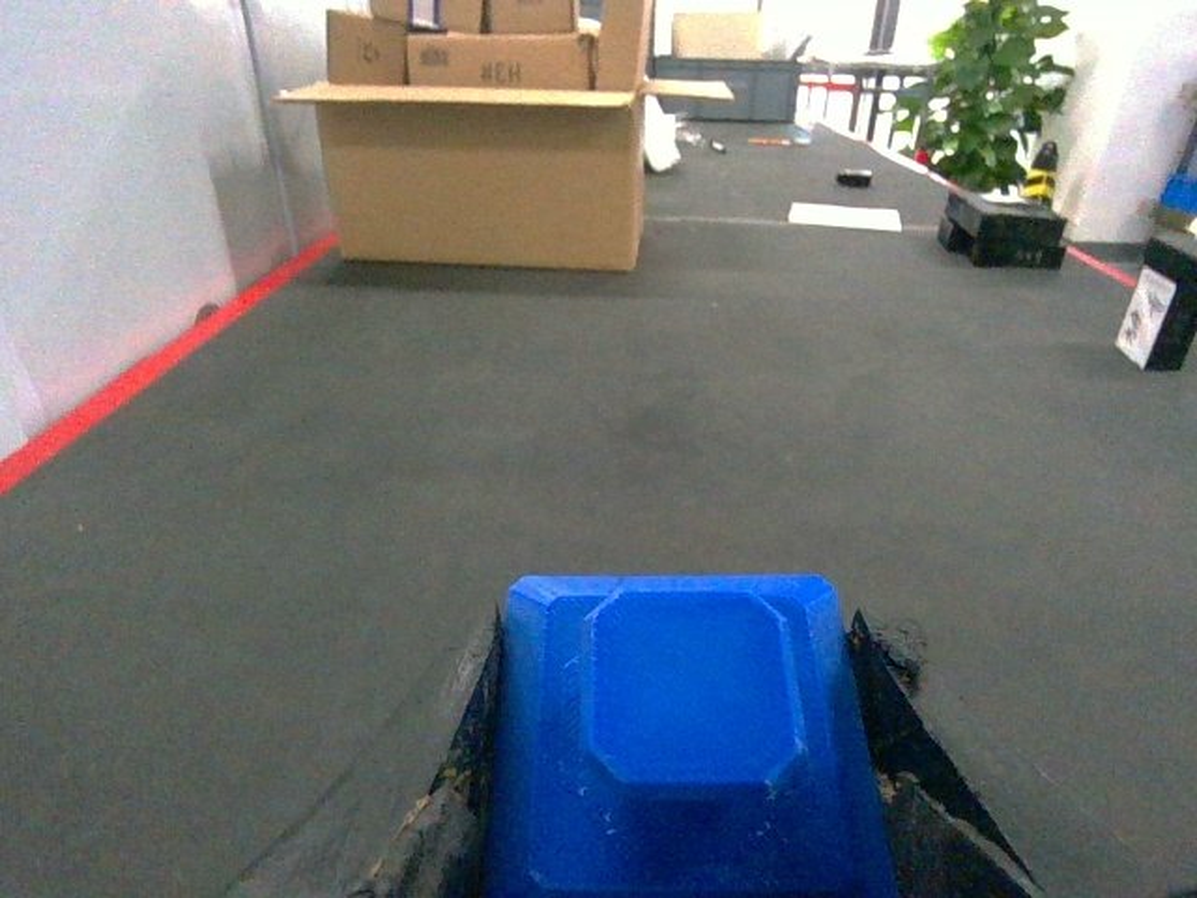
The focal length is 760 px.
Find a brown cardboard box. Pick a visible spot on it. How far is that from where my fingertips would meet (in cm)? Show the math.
Where the fingertips would meet: pixel (680, 639), depth ~ 10.0 cm
Brown cardboard box: pixel (367, 47), depth ~ 105.2 cm
Ahead = object depth - fingertip depth = 105.2 - 10.0 = 95.2 cm
Right of the fingertips ~ -35.6 cm
Down from the fingertips ~ -61.5 cm
Straight-line distance = sqrt(ahead**2 + right**2 + down**2) = sqrt(95.2**2 + (-35.6)**2 + (-61.5)**2) = 118.8 cm
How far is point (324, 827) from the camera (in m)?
0.064
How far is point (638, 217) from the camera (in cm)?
120.2
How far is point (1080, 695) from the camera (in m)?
0.446
